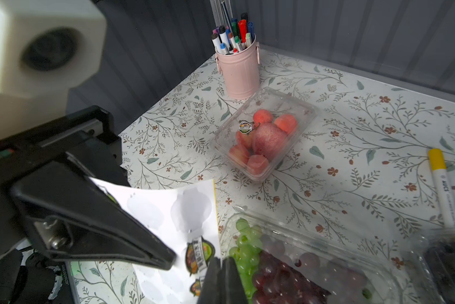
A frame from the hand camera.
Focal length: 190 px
### If a photographer sorted just the sticker @ (200, 249) and the pink pen cup @ (239, 65) into near and far layers, would the pink pen cup @ (239, 65) go in the background or the foreground? Return JSON.
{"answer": "the background"}

### With pixel rows counted downward from the top edge, which has the larger row number, the sticker @ (200, 249) or the pink pen cup @ (239, 65)? Return JSON.
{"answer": "the sticker"}

